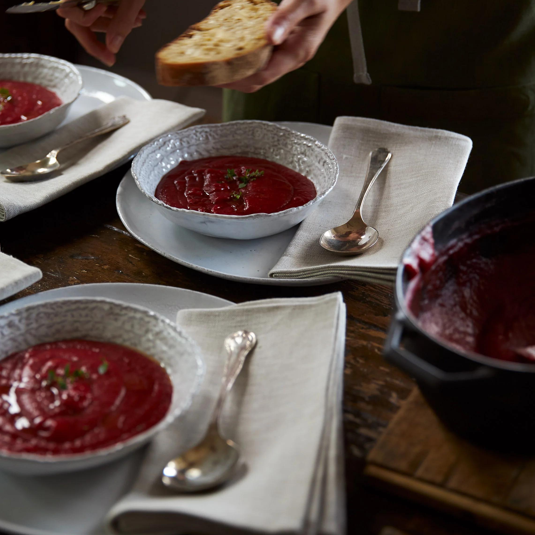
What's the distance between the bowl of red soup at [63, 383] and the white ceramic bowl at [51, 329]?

approximately 0.067 meters

